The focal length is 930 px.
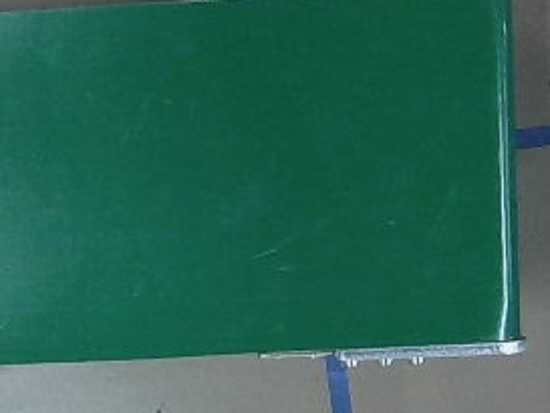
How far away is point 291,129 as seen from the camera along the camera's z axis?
400 millimetres

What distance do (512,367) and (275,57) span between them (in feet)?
0.665

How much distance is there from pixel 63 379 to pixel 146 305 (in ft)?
0.315

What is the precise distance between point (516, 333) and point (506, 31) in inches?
5.04

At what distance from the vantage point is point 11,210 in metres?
0.404

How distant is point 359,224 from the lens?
1.317ft

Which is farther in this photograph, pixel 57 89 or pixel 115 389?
pixel 115 389

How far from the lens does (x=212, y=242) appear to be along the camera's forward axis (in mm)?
403

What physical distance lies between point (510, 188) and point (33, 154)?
206mm

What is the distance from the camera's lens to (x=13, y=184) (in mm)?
403

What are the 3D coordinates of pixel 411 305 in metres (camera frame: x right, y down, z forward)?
(0.059, 0.043, 0.401)

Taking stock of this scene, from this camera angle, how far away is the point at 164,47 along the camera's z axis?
15.67 inches

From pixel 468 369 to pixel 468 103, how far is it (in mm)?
148

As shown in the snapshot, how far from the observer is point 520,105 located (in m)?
0.466

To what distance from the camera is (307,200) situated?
0.402m

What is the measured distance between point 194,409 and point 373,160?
6.55 inches

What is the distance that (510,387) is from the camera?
473mm

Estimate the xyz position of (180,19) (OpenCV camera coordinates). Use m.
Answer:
(-0.040, -0.079, 0.397)

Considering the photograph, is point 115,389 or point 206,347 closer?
point 206,347

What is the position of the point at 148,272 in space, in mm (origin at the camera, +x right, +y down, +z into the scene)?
(-56, 29, 405)

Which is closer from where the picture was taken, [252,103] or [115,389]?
[252,103]
